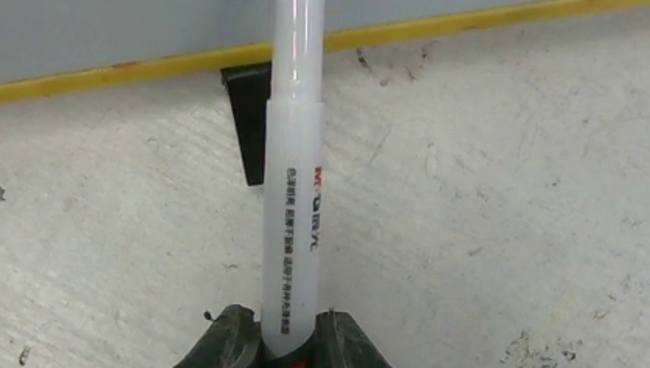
depth of point x=267, y=207
(Unit: centimetres) ~11.6 cm
At what distance from the camera does point x=300, y=90 appear (centimetres)? ~10.9 cm
Distance of point x=556, y=308 from the lens (centimetres)? ~17.3 cm
